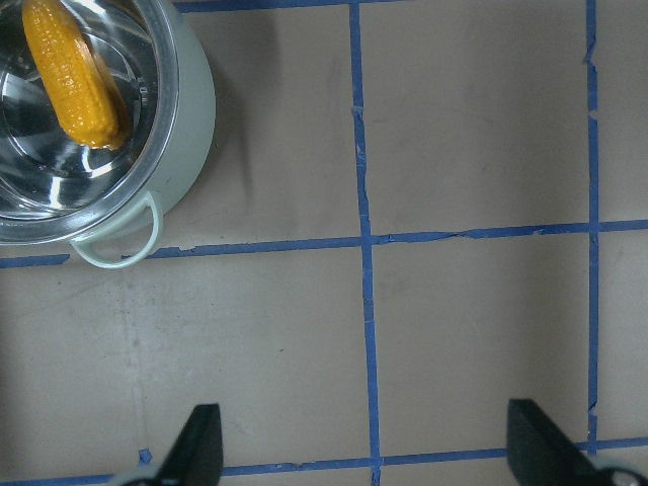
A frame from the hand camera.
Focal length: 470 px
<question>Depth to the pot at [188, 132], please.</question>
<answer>Around 36.2 centimeters</answer>
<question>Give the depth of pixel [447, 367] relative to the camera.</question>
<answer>Around 49.1 centimeters</answer>
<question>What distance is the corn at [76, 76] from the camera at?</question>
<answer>Around 37.3 centimeters</answer>
